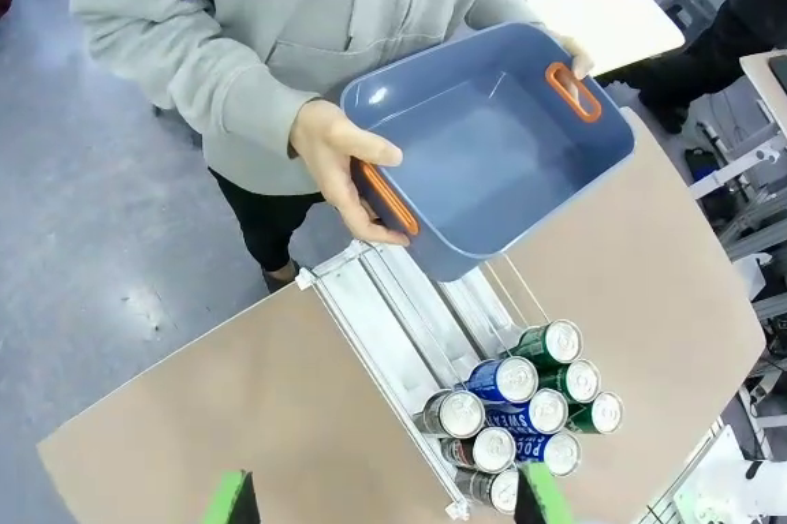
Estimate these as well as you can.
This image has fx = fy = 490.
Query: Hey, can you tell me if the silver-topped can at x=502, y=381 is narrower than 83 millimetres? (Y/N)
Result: Y
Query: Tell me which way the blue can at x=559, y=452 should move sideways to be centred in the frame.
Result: Left
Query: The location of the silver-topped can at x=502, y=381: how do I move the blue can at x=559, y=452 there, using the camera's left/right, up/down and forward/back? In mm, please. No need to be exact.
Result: 70 millimetres to the left / 83 millimetres up / 3 millimetres forward
